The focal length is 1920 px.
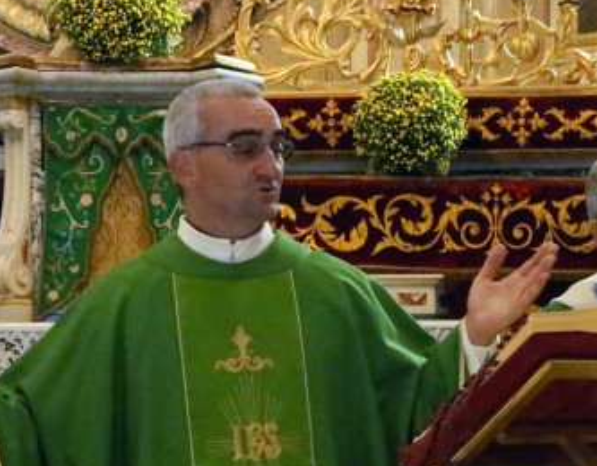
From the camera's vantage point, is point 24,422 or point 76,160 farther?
point 76,160

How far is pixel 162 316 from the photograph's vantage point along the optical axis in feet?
13.9

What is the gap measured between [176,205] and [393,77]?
2.71ft

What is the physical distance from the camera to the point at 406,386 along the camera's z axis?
429 cm

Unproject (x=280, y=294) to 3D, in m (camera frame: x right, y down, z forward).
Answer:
(-0.04, 0.14, 4.33)

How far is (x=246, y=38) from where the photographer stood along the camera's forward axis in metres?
6.67

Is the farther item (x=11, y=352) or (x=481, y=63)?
(x=481, y=63)

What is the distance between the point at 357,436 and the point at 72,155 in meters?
1.80

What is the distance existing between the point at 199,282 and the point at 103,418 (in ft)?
1.40

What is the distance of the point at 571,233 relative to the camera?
19.8 ft

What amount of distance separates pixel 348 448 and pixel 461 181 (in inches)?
81.0

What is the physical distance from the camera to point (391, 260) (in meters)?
6.01

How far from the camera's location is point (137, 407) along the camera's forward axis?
13.6 ft

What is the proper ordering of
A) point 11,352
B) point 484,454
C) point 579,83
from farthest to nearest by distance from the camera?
point 579,83 > point 11,352 > point 484,454

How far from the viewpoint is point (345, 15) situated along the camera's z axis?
6638 mm

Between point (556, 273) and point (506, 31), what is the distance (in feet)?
3.61

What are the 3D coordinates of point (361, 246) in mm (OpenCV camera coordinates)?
(197, 42, 6016)

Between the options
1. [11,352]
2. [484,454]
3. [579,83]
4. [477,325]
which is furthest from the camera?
[579,83]

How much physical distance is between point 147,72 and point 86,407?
1827mm

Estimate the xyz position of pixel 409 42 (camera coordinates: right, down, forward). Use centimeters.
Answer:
(38, -65, 656)

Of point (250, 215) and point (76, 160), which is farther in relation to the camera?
point (76, 160)

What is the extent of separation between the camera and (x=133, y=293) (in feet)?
14.0

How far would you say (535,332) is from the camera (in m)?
2.94
